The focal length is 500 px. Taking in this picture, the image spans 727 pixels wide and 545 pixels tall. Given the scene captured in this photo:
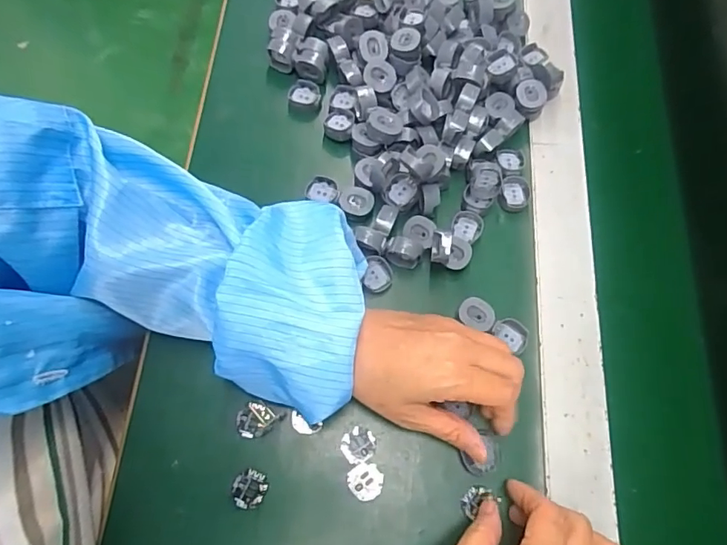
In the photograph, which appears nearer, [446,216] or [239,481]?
[239,481]

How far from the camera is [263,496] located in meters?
0.342

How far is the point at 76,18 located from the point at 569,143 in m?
1.573

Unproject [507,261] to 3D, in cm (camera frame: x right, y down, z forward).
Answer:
(12.1, -0.8, 41.3)

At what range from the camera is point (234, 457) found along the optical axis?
13.81 inches

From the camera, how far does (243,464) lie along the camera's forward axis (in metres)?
0.349

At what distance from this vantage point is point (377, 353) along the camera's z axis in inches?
12.84

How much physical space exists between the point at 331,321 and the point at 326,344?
1.4cm

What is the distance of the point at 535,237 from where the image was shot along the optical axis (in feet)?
1.369

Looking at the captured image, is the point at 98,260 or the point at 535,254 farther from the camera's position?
the point at 535,254

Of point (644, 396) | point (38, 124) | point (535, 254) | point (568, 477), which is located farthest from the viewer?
point (644, 396)

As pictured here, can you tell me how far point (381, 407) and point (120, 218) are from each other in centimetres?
20.7

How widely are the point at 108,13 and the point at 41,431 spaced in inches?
59.66

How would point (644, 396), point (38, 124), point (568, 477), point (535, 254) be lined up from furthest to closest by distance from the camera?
1. point (644, 396)
2. point (535, 254)
3. point (568, 477)
4. point (38, 124)

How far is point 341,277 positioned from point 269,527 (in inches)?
6.94

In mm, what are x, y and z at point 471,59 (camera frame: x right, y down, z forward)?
(94, -181, 428)

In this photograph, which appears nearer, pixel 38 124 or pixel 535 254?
pixel 38 124

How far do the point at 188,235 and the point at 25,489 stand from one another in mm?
172

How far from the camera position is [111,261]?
321 millimetres

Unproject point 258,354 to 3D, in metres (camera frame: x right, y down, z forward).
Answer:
(-0.063, 0.051, 0.310)

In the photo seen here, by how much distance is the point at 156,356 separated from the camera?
366mm

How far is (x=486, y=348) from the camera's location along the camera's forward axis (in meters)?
0.331

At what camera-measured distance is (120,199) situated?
1.087ft
